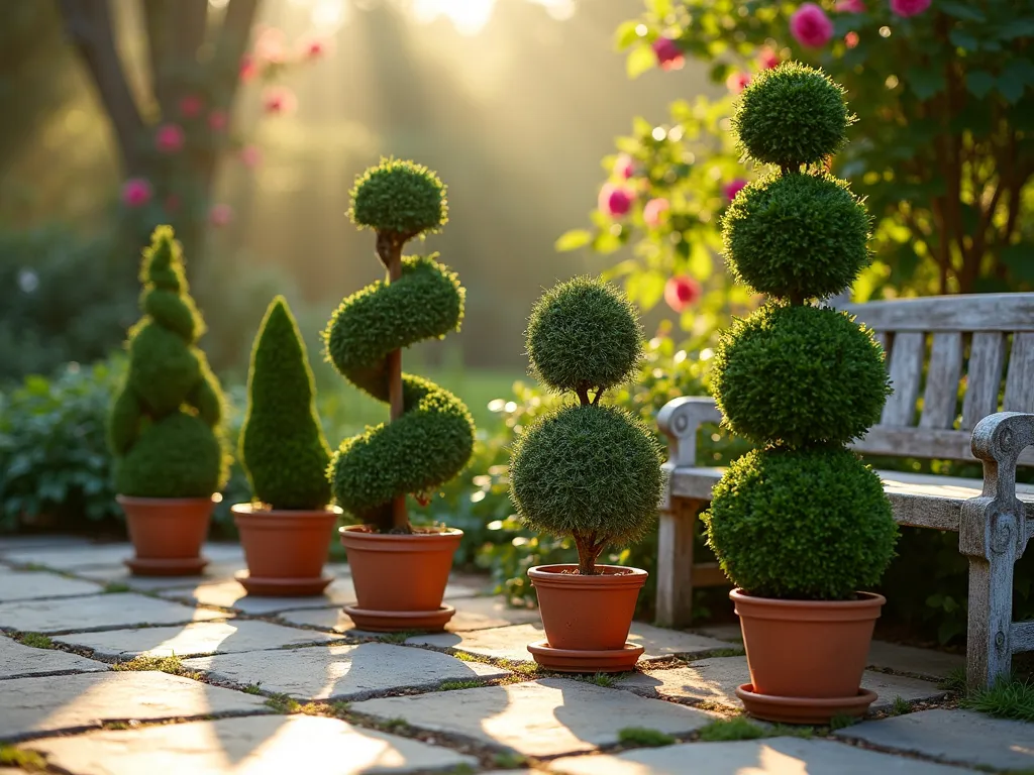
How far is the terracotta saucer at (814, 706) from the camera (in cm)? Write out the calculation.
Edges: (735, 694), (876, 700)
Actual size ~ 38.1 cm
Size in the image = sqrt((876 - 735)**2 + (700 - 694)**2) = 141 px
Focal length ~ 1240 px
Depth = focal length * actual size / size in the image = 1240 * 38.1 / 141 = 335.1 cm
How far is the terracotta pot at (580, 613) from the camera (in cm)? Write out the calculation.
Edges: (527, 574), (648, 574)
Actual size ~ 38.6 cm
Size in the image = 648 - 527 = 121 px
Depth = focal length * actual size / size in the image = 1240 * 38.6 / 121 = 395.6 cm
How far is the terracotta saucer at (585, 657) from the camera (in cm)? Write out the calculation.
Edges: (527, 650), (644, 651)
Actual size ~ 37.5 cm
Size in the image = sqrt((644 - 527)**2 + (651 - 650)**2) = 117 px
Depth = focal length * actual size / size in the image = 1240 * 37.5 / 117 = 397.4 cm
